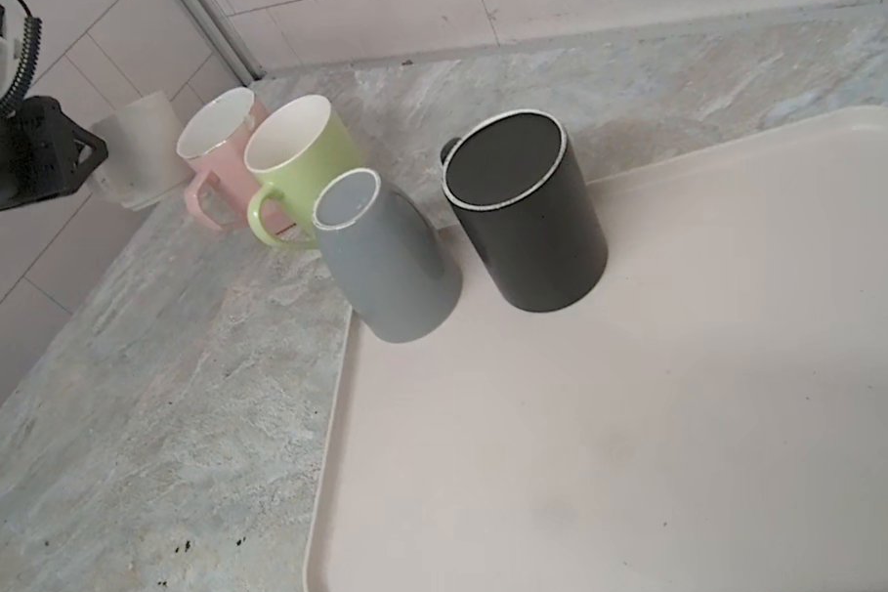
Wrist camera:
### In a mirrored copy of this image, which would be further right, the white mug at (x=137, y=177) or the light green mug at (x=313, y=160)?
The white mug.

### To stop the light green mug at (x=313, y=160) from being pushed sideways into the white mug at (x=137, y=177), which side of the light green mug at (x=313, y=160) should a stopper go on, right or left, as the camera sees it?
Left.

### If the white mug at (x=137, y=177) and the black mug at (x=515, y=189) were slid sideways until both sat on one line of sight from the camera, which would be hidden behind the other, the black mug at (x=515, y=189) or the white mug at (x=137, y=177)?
The white mug.

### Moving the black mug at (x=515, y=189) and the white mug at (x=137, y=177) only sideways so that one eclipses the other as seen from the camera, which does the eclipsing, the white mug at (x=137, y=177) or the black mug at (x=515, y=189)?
The black mug.

